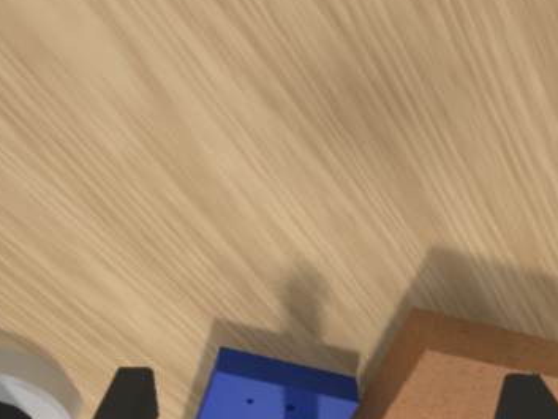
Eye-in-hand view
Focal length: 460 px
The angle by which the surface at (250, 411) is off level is 0 degrees.
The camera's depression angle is 61 degrees.
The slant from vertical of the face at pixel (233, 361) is 0 degrees.
